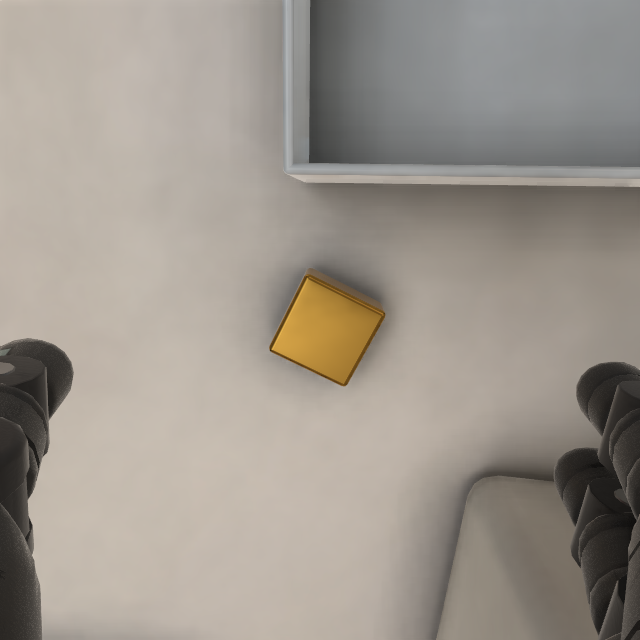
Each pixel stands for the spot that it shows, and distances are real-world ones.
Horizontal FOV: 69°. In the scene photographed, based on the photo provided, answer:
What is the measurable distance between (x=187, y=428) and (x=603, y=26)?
0.338 meters

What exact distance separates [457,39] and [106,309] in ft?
0.845

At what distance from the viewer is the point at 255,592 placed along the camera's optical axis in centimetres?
35.1

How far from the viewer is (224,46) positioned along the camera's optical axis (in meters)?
0.256

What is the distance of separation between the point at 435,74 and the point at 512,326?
0.505ft

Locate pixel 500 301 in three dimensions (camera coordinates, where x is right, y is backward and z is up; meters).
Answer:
(0.111, -0.289, 0.011)

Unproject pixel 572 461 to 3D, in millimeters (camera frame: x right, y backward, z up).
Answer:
(81, -150, -45)

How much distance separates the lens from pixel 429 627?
0.355m

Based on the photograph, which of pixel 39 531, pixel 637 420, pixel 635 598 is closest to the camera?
pixel 635 598

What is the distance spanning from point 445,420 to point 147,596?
262 millimetres

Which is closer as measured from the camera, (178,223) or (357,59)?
(357,59)

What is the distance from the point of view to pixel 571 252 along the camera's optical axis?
11.02 inches

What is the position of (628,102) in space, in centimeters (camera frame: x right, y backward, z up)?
(16.8, -25.5, 11.9)

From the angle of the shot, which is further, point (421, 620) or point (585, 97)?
point (421, 620)

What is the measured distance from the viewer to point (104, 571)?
1.149ft

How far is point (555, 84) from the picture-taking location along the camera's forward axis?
25.4 cm

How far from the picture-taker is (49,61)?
0.855 feet

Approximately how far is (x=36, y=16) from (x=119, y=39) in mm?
46

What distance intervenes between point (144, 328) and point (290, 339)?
0.329 ft

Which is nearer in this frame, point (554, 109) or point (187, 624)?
point (554, 109)

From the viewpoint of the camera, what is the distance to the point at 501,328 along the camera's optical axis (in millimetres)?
293

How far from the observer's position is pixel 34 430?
0.108 metres

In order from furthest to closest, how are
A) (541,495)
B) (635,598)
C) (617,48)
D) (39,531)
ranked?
(39,531), (541,495), (617,48), (635,598)
